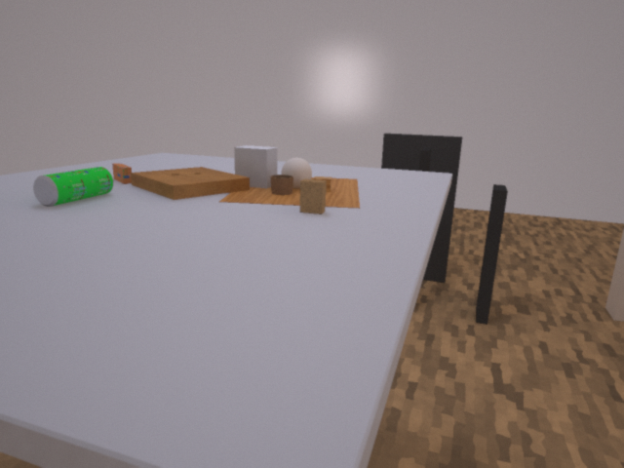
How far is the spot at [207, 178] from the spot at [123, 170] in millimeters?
209 mm.
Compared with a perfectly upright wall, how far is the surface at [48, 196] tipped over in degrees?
1°.
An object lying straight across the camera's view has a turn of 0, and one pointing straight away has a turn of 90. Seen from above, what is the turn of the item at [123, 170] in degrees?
52°.
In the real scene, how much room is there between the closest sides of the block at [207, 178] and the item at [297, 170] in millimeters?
70 mm.
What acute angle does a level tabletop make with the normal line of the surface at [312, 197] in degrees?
0°.
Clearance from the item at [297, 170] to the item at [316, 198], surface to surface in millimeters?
167 mm.
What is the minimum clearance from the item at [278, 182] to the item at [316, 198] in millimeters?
125 mm.
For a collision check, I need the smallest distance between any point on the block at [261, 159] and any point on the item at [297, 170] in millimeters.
23 mm.
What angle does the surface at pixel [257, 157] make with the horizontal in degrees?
90°.
